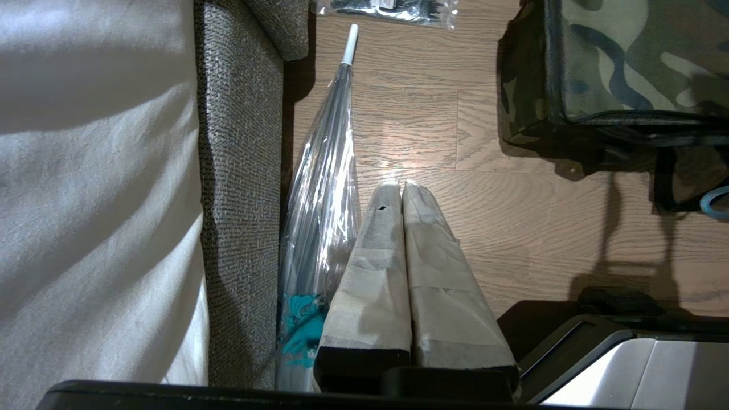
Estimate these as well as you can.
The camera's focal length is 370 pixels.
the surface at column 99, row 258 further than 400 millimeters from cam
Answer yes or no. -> no
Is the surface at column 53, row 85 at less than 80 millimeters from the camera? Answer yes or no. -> no
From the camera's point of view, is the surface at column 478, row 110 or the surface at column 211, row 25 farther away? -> the surface at column 478, row 110
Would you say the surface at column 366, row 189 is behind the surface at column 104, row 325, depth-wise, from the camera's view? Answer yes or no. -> yes
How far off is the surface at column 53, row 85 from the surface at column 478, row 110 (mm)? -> 559 millimeters
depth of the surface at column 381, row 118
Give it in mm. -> 604 millimeters
